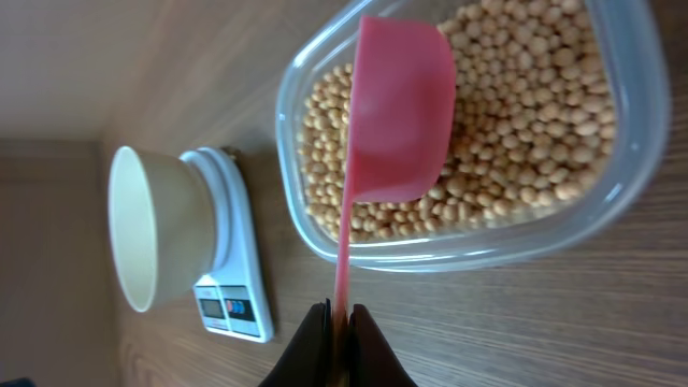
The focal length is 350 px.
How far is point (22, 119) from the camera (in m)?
0.81
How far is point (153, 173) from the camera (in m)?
0.31
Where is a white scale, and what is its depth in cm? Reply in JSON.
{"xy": [228, 289], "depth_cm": 38.2}
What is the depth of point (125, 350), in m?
0.90
